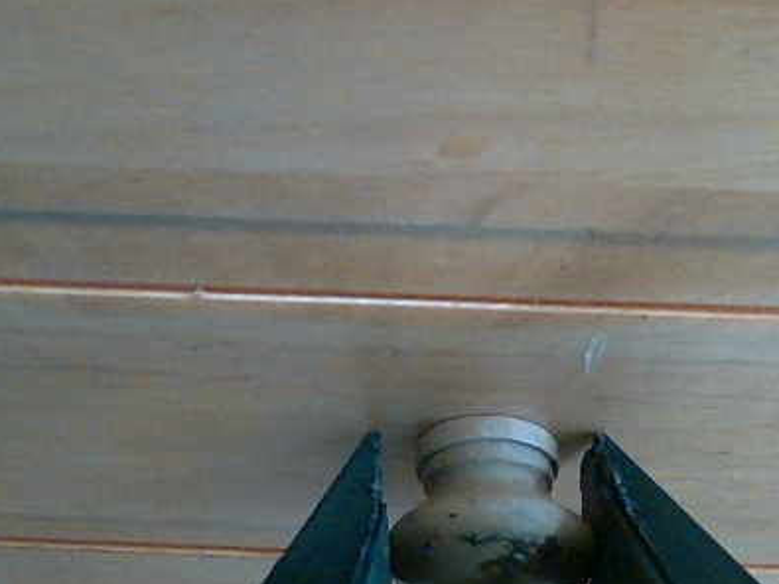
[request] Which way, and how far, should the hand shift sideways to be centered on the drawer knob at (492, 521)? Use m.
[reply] right: 0.002 metres
